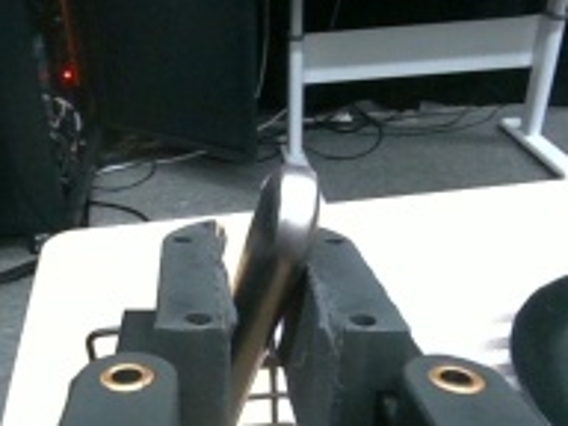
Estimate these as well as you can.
Please report the distance between the lens and the silver utensil seen at [276, 232]. Roughly is fine. 9 centimeters
Camera distance of pixel [383, 220]? Roughly is fine. 55 centimeters
From the camera, how far is pixel [294, 143]? Roughly is fine. 193 centimeters
Quick one: depth of pixel [184, 350]? Roughly is fine. 8 centimeters
